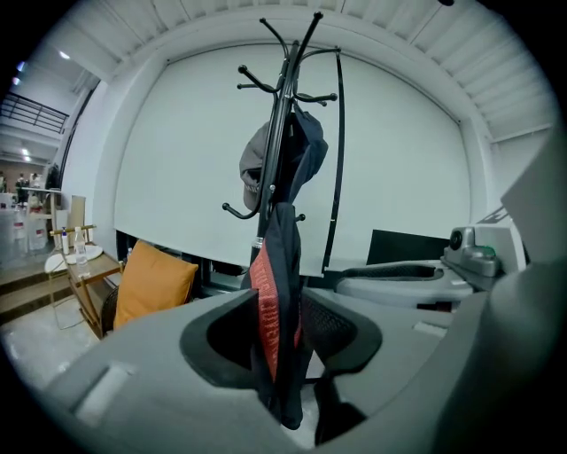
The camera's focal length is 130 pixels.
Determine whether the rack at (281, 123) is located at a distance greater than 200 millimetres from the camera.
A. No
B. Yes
B
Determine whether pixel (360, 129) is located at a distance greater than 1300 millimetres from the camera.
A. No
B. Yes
A
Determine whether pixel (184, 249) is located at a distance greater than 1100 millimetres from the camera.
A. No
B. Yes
A
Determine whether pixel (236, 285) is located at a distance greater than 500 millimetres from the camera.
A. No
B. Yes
B
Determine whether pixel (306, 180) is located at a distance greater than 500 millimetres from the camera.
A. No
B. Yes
A
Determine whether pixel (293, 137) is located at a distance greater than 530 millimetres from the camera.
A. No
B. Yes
A
